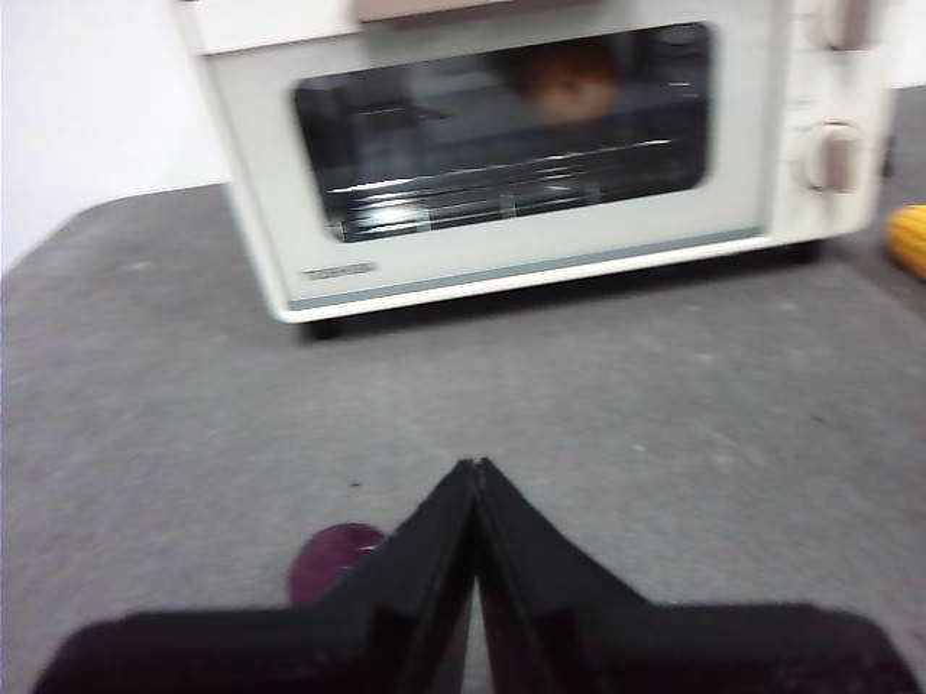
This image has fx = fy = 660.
What horizontal-and-vertical displacement aligns the gripper with the oven at [550, 146]? -> Needs 4 cm to the right and 5 cm up to point at the oven at [550, 146].
How far ahead of the fingertips, along the gripper's axis, is the oven at [550, 146]? -> Around 27 cm to go.
